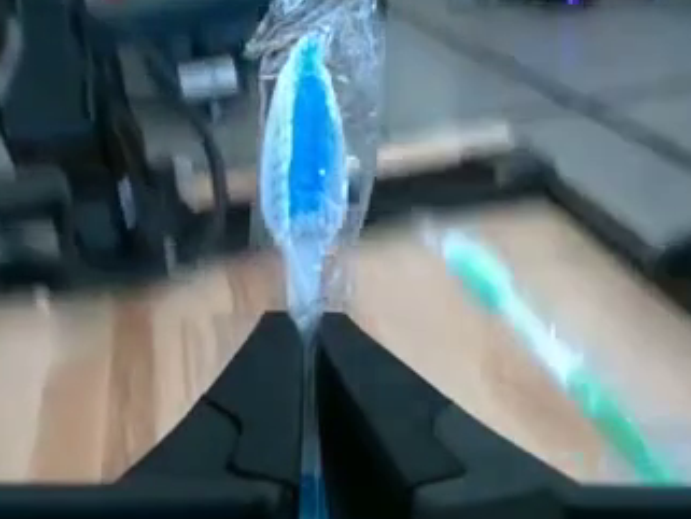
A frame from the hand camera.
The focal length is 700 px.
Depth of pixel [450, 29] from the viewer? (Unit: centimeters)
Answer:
445.2 cm
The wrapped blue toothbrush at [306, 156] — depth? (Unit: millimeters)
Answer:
120 mm
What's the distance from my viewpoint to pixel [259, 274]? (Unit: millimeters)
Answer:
540 mm
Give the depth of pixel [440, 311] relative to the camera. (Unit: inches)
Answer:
19.1 in
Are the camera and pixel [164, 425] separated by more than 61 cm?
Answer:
Nope
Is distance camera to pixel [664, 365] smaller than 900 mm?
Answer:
Yep
